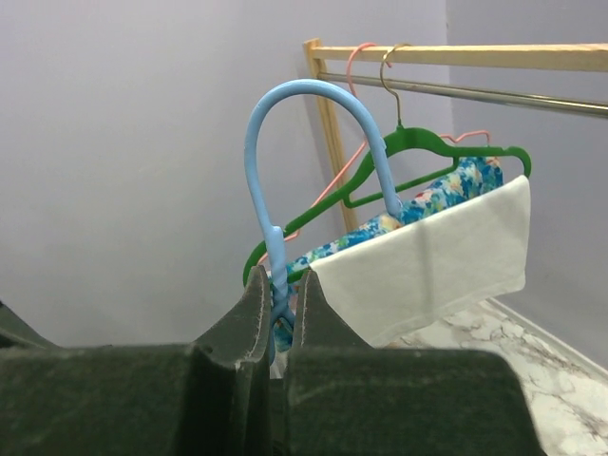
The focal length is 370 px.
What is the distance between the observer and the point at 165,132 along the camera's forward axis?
51.9 centimetres

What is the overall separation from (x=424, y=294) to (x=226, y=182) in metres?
0.34

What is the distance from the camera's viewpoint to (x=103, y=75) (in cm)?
46.4

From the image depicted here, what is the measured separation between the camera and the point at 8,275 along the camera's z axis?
50.8cm

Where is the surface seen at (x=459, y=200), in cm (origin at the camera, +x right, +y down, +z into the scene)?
(21.7, -4.1, 52.9)

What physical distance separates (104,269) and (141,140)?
20.4 centimetres

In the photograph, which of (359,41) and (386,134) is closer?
(359,41)

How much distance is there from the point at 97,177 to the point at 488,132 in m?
0.65

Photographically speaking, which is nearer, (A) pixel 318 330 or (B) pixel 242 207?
(A) pixel 318 330

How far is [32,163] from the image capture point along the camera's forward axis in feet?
1.54

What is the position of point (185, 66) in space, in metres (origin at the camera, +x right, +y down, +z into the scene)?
(-0.162, -0.219, 0.497)

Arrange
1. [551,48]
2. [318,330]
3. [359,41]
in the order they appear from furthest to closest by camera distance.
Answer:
[359,41]
[551,48]
[318,330]

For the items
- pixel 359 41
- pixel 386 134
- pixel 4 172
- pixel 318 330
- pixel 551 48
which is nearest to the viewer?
pixel 318 330

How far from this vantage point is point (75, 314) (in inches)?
22.37

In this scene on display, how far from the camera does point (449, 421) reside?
0.03 m

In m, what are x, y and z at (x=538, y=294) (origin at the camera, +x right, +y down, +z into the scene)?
(0.456, 0.128, 0.727)

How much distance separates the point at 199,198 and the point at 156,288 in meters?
0.17

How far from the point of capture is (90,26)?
44.1 cm

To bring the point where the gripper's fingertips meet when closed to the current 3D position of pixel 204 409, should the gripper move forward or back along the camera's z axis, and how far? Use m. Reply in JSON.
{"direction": "back", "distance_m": 0.106}

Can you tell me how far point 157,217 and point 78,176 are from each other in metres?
0.12

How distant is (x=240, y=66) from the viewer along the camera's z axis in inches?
20.65

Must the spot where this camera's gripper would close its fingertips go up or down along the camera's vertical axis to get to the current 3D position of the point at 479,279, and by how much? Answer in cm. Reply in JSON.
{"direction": "down", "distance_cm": 5.1}

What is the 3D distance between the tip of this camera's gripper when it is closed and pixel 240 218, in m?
0.48

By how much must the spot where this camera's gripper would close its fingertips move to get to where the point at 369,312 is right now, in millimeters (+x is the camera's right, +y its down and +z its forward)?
(86, 86, 329)

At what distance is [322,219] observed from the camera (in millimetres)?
685

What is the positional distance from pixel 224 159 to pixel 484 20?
1.502ft

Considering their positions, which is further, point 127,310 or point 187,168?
point 127,310
